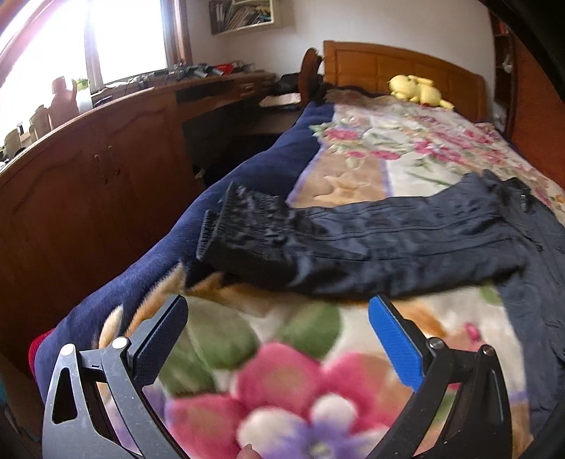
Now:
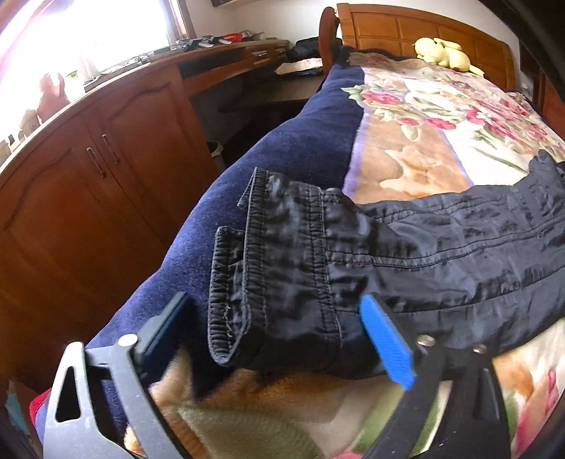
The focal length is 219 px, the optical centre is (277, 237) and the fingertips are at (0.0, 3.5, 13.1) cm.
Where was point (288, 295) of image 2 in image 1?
[239, 235]
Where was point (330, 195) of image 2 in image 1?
[274, 198]
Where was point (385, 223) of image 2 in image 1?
[308, 218]
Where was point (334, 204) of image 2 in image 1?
[275, 203]
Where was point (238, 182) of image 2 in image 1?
[219, 191]
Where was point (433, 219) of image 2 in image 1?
[343, 216]
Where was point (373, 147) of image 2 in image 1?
[316, 174]
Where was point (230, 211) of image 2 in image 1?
[212, 205]
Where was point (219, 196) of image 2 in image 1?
[207, 198]
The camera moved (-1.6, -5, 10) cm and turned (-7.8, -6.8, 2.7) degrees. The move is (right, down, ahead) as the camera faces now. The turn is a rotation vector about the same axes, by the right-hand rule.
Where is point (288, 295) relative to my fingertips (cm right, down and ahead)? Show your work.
Match in image 1: (239, 235)
Lens distortion: small
Corrected for the turn = (239, 235) rotated by (7.8, 6.8, -2.7) degrees = (264, 206)
Disparity in y = 206 − 295 = -89 px
Pixels from centre = 206 − 237 = -31 px
Depth = (focal length × move down − pixels from centre × move ahead) / disparity = (219 × (-5) − (-31) × 10) / (-89) = (-1095 − (-310)) / (-89) = -785 / (-89) = 8.8 cm
Right of the camera = (x − centre x) × depth / focal length = (288 − 277) × 8.8 / 219 = 0.4 cm
Down from the camera = (y − centre y) × depth / focal length = (295 − 237) × 8.8 / 219 = 2.3 cm
From the fingertips = (right, down, depth) − fingertips = (0.4, 2.3, 8.8) − (0.0, 3.5, 13.1) = (0.4, -1.2, -4.3) cm
Between the fingers? no
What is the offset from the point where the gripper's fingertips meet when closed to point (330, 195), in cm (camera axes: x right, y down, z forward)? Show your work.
Match in image 1: (274, 198)
Lens distortion: too large to triangulate
Depth ≈ 14.6 cm
Right of the camera ≈ 3.7 cm
Down from the camera ≈ -2.9 cm
From the fingertips = (right, down, depth) − fingertips = (3.7, -2.9, 14.6) − (0.0, 3.5, 13.1) = (3.7, -6.4, 1.5) cm
Between the fingers? no
